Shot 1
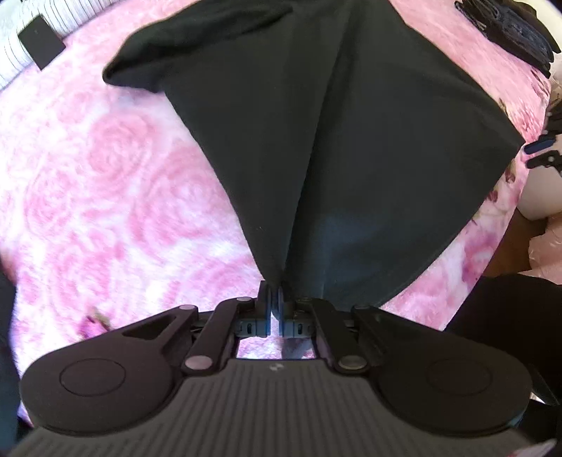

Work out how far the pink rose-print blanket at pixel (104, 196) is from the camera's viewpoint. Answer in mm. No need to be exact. approx. 232 millimeters
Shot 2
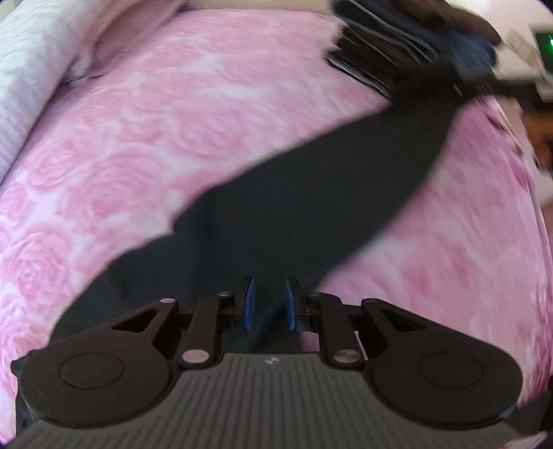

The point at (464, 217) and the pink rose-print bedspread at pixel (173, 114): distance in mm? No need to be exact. approx. 391 millimeters
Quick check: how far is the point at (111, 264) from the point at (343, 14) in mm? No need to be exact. approx. 471 millimeters
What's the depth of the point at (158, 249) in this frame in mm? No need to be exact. approx. 208 millimeters
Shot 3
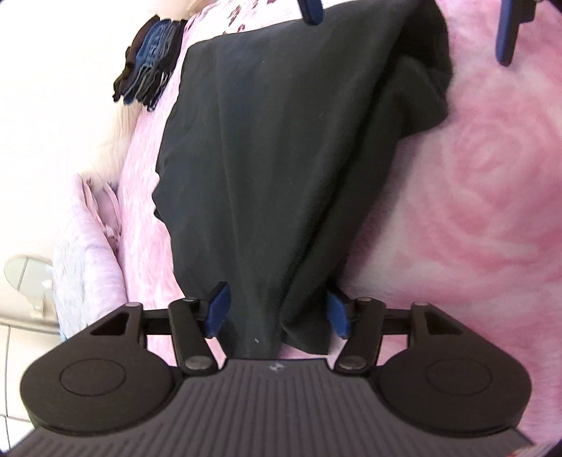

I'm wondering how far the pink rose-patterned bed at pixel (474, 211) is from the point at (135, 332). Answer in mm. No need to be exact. approx. 142 millimeters
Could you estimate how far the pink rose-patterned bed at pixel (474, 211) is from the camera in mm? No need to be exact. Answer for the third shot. approx. 93 millimeters
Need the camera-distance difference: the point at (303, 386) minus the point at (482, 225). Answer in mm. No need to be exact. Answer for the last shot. approx. -36 millimeters
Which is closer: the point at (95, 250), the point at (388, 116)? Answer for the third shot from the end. the point at (95, 250)
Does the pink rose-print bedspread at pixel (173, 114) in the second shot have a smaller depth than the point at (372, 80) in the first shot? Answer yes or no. no
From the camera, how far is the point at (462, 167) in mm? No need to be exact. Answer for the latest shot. approx. 97 millimeters
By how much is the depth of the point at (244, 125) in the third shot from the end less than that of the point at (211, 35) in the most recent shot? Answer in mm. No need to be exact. 191 millimeters
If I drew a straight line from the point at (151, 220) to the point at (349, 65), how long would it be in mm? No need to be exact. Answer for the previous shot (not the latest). approx. 368 millimeters
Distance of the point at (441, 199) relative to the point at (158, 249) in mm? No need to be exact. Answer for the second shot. approx. 280 millimeters
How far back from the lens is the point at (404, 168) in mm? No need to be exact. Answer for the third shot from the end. approx. 238 millimeters
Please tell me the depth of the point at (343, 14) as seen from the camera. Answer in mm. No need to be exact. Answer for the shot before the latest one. approx. 297 millimeters
